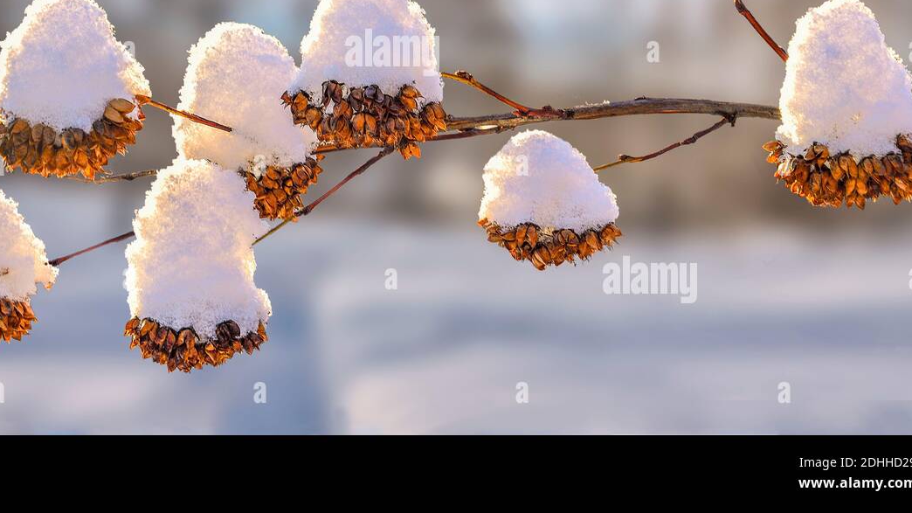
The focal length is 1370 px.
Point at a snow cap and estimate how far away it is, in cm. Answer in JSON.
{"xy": [195, 251], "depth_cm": 38.1}
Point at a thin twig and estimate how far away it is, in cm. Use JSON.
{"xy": [614, 110], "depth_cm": 38.6}
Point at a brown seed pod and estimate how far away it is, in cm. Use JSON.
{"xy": [853, 172], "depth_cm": 36.9}
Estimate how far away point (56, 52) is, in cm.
36.1
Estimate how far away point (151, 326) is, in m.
0.371
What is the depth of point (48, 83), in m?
0.356
